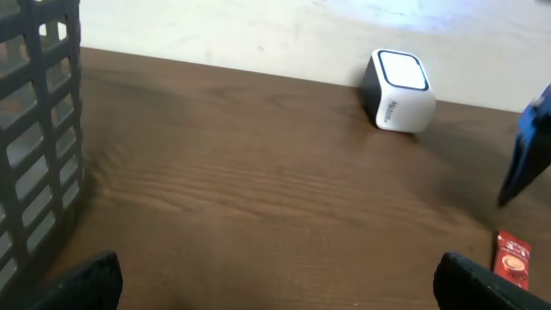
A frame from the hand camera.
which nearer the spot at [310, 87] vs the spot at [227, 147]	The spot at [227, 147].
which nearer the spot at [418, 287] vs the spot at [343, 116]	The spot at [418, 287].
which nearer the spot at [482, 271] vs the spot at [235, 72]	The spot at [482, 271].
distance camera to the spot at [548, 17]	56.2 cm.
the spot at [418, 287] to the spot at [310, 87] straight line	38.4 cm.
